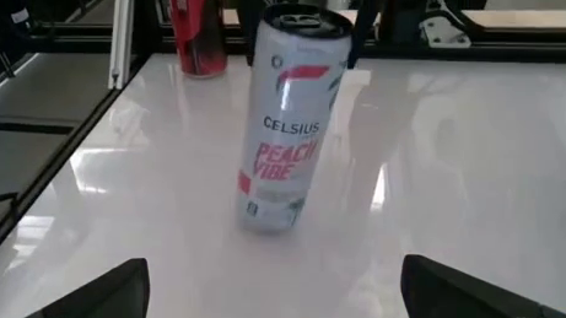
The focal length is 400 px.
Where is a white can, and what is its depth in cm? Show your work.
Location: (280, 128)
Edges: (248, 110), (326, 126)
Apparent size = √((326 - 248)² + (126 - 110)²) = 80 px
Physical size ≈ 5.2 cm
Distance = focal length · physical size / apparent size = 400 · 5.2 / 80 = 26.0 cm
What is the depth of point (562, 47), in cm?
49.3
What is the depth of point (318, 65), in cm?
22.2
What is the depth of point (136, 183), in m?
0.385
